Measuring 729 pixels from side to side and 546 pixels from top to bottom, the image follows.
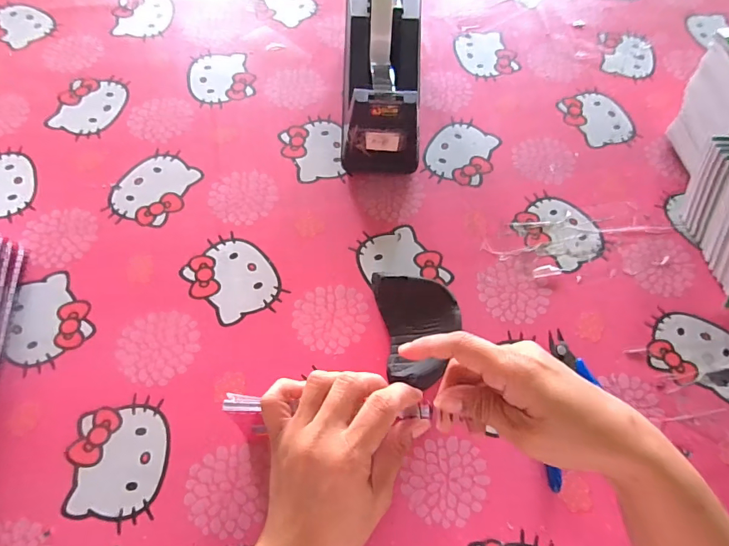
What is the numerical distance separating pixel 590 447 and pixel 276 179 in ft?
1.16

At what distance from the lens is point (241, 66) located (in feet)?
1.67

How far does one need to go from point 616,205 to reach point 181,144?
1.503 ft

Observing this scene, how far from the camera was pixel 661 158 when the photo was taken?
18.72 inches

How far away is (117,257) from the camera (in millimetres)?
399

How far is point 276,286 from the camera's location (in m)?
0.40

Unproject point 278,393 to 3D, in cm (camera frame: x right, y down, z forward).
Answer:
(-5.3, 7.5, 26.7)

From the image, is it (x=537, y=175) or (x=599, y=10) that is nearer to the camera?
(x=537, y=175)

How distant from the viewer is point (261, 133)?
0.47m

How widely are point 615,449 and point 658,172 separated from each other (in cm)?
36.6

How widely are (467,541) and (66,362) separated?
13.74 inches

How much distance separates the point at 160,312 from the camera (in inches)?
14.97

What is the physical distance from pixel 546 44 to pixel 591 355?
0.40 metres

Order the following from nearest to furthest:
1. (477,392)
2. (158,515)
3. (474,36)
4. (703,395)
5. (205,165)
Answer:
(477,392) → (158,515) → (703,395) → (205,165) → (474,36)

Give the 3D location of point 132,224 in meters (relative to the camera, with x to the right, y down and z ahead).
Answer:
(-0.223, -0.046, 0.416)

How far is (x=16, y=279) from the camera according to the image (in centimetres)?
37.9

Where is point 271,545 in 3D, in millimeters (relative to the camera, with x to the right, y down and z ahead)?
(-54, 157, 249)

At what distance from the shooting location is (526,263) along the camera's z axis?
0.41 m

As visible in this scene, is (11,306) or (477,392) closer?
(477,392)

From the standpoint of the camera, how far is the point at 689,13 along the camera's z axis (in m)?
0.59

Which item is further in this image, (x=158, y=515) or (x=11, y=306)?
(x=11, y=306)

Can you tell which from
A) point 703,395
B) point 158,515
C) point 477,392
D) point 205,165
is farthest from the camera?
point 205,165

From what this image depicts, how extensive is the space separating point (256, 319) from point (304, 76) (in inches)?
11.76
